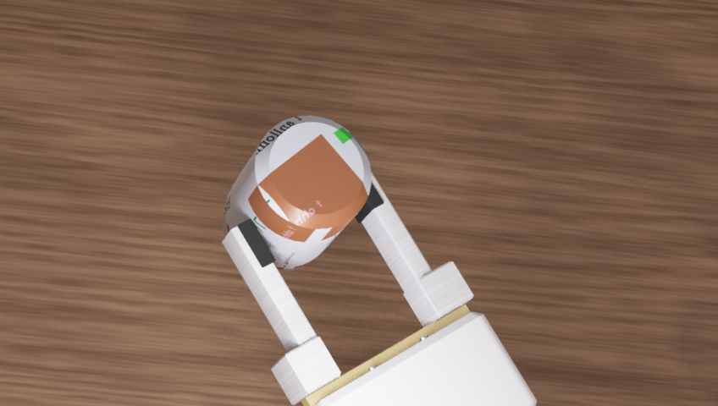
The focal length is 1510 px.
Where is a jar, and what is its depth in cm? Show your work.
Pixel: (301, 189)
Endpoints: (266, 242), (343, 127)
Apparent size = sqrt((343 - 266)^2 + (242 - 127)^2) = 138 px
True size ≈ 7.4 cm
Depth = focal length * true size / apparent size = 1510 * 7.4 / 138 = 81.0 cm
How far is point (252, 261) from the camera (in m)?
0.789
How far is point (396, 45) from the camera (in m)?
1.117
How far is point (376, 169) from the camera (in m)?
1.073
